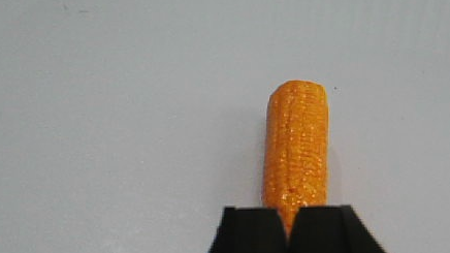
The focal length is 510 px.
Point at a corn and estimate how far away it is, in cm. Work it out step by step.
Position in the image: (296, 135)
Opposite edges: (265, 156), (325, 158)
Size in pixels = sqrt((325 - 265)**2 + (158 - 156)**2) = 60 px
Real size ~ 3.7 cm
Distance = focal length * real size / size in pixels = 510 * 3.7 / 60 = 31.4 cm
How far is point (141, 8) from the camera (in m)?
0.544
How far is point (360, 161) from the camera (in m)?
0.365
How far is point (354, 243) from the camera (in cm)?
9.7
